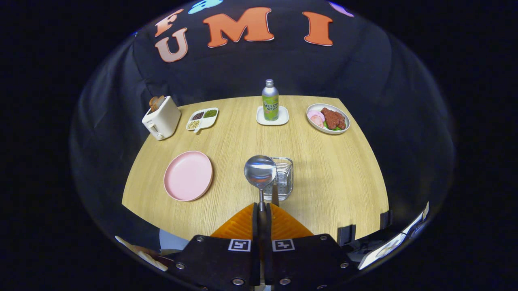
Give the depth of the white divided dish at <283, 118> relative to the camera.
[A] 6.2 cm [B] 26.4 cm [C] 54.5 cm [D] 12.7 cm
C
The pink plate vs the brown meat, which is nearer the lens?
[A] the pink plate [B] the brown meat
A
